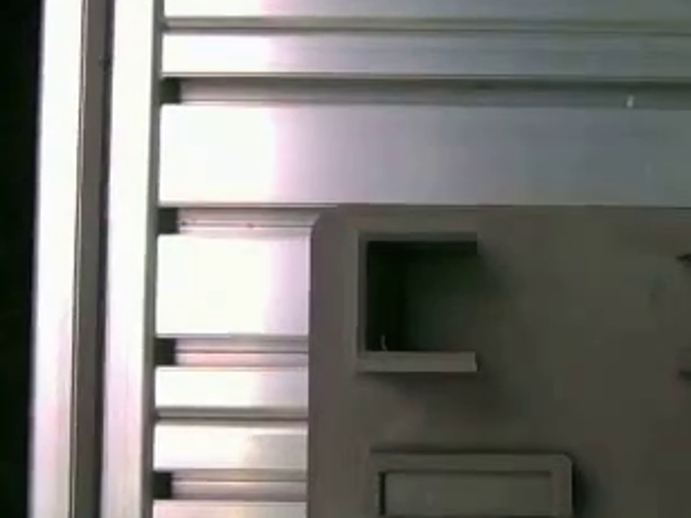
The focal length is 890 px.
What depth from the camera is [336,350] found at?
0.264 meters

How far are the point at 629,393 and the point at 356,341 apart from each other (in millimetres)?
87

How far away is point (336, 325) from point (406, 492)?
53 mm

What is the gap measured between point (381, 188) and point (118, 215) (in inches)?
3.18

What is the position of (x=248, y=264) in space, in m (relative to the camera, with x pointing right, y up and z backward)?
(-0.029, -0.002, -0.275)

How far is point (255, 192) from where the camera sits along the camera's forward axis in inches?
10.89

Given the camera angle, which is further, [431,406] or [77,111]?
[77,111]

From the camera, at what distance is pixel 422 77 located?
0.274 meters

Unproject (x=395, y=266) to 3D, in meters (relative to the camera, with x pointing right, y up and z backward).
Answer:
(0.015, -0.002, -0.262)

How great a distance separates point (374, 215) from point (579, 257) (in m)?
0.062

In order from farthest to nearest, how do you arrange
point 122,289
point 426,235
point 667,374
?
1. point 122,289
2. point 667,374
3. point 426,235

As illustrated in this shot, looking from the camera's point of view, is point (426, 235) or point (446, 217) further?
point (446, 217)

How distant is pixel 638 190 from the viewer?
264mm

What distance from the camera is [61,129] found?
0.284m

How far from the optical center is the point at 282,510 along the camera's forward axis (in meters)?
0.266

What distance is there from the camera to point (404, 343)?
26.2cm

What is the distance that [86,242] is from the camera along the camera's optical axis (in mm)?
282
